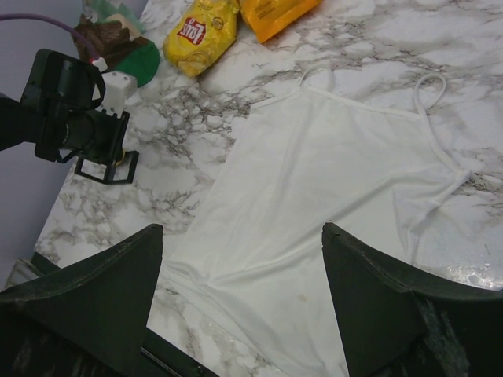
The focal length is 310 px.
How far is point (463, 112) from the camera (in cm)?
37.2
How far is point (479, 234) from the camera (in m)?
0.327
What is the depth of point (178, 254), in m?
0.503
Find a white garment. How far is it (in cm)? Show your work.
Pixel: (317, 157)
Opposite edges: (237, 337), (381, 108)
Size in the image = √((381 - 237)² + (337 - 108)²) = 271 px
Actual size ≈ 36.7 cm
Depth = focal length · actual size / size in the image = 310 · 36.7 / 271 = 42.0 cm
